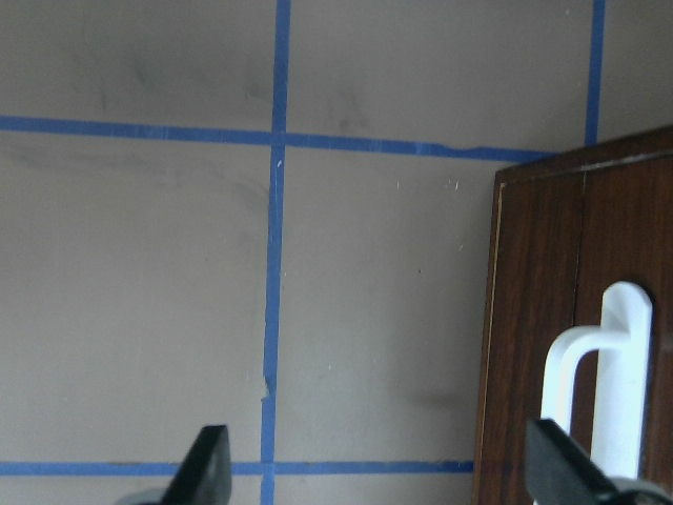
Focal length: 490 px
Q1. hand lined up w/ the handle at <620, 341> to within 0.045 meters? True or false?
A1. False

Q2. How far in front of the end effector tip, along its axis, is the handle at <620, 341>?
A2. 0.051 meters

